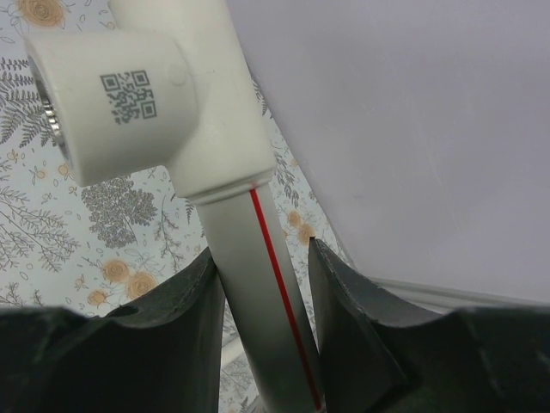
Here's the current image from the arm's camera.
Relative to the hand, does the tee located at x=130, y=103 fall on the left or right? Left
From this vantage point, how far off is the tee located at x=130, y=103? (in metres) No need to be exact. 0.08 m
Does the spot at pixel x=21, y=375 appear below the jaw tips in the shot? Yes
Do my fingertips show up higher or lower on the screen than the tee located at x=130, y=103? Lower
